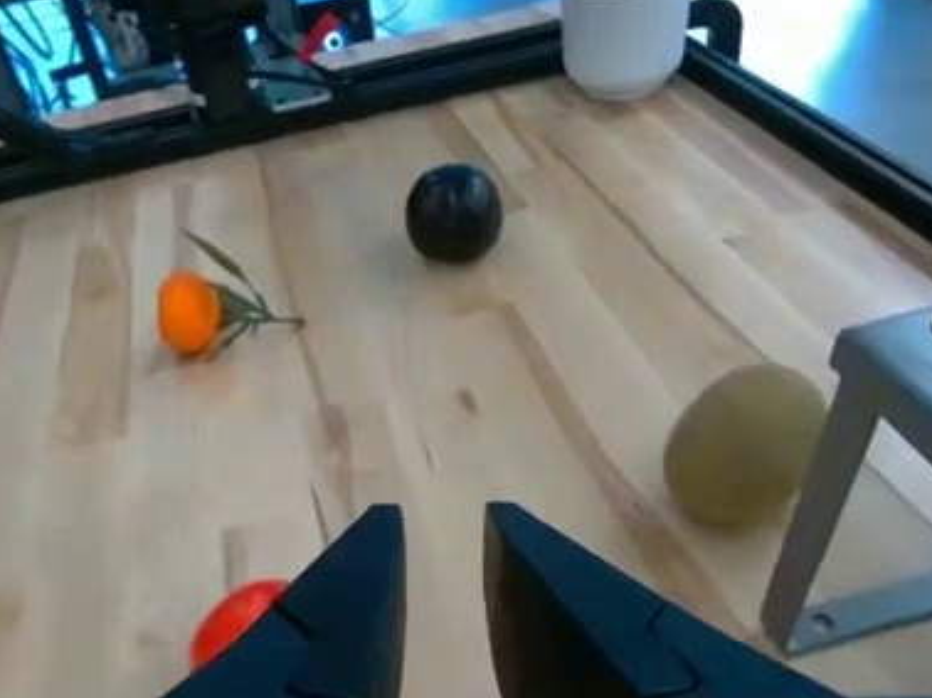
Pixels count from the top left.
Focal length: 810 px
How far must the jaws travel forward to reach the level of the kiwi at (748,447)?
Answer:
approximately 18.0 centimetres
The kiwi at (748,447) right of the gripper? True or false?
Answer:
true
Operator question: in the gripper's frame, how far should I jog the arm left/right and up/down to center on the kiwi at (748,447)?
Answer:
12.5 centimetres right and 6.3 centimetres down
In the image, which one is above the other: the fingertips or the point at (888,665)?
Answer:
the fingertips
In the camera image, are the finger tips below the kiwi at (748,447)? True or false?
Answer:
true
